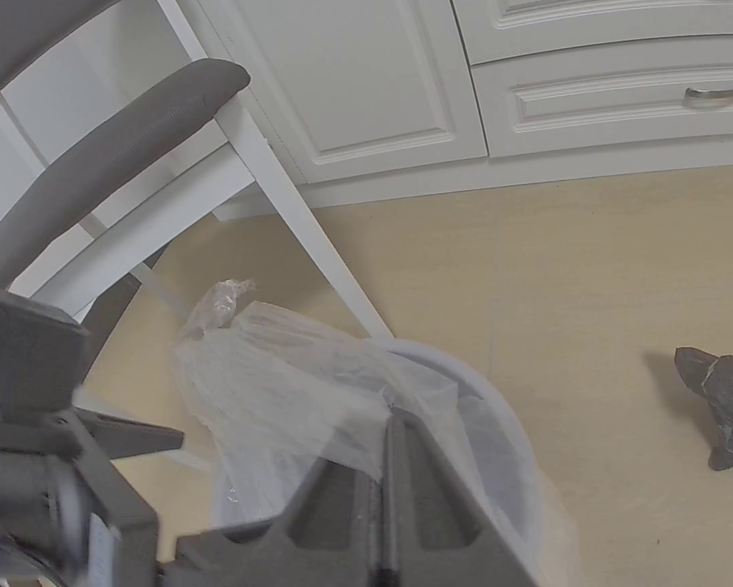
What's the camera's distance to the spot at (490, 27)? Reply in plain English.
In this image, the depth of the spot at (490, 27) is roughly 38.7 centimeters.
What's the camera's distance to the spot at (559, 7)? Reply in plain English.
In this image, the depth of the spot at (559, 7) is roughly 33.4 centimeters.
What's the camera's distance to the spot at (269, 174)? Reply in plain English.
In this image, the depth of the spot at (269, 174) is roughly 28.0 centimeters.
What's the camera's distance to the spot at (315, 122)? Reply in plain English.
In this image, the depth of the spot at (315, 122) is roughly 61.5 centimeters.
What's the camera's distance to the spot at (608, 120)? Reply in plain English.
In this image, the depth of the spot at (608, 120) is roughly 45.1 centimeters.
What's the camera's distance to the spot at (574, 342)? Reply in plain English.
In this image, the depth of the spot at (574, 342) is roughly 43.2 centimeters.
